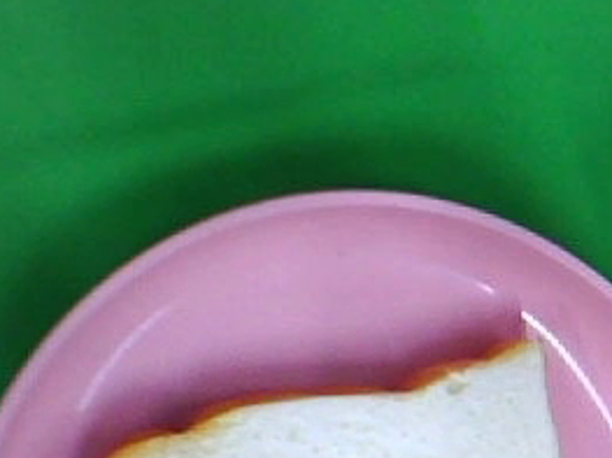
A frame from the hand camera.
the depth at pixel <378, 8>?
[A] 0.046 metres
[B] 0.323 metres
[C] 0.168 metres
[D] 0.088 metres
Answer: B
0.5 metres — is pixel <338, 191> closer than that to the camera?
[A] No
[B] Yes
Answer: B
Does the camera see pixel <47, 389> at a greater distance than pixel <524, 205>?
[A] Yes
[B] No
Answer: B
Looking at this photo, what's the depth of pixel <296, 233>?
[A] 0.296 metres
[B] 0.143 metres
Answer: A
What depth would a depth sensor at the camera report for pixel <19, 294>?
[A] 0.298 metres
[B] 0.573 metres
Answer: A
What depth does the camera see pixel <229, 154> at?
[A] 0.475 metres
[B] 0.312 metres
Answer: B
